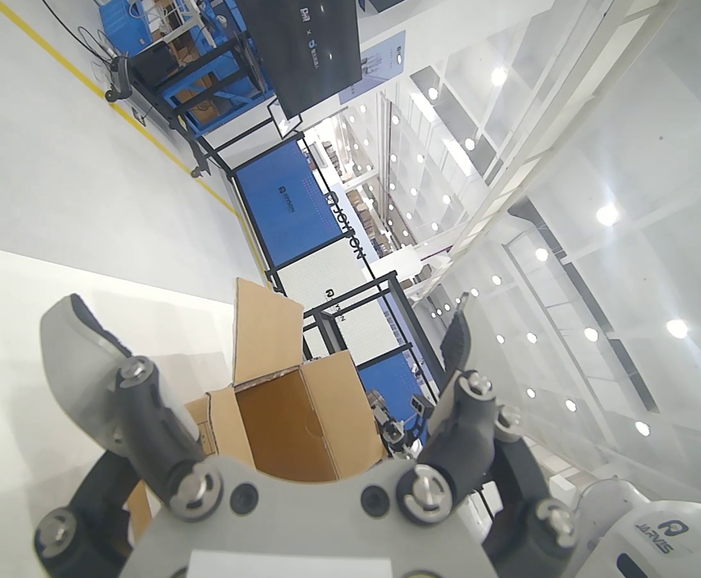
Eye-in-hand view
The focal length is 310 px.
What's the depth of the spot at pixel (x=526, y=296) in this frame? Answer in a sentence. It's 6.60 metres away.
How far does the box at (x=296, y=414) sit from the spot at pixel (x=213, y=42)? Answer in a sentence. That's roughly 2.81 metres.
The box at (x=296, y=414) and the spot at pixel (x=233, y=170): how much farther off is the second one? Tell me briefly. 3.47 metres, approximately.
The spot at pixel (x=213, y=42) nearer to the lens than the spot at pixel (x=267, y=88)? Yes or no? Yes
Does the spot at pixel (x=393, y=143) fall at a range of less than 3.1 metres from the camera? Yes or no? No
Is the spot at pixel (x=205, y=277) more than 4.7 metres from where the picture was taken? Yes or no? No
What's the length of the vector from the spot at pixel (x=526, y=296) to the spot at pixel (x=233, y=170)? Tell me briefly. 6.02 metres
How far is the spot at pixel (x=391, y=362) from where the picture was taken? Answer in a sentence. That's 3.27 metres.
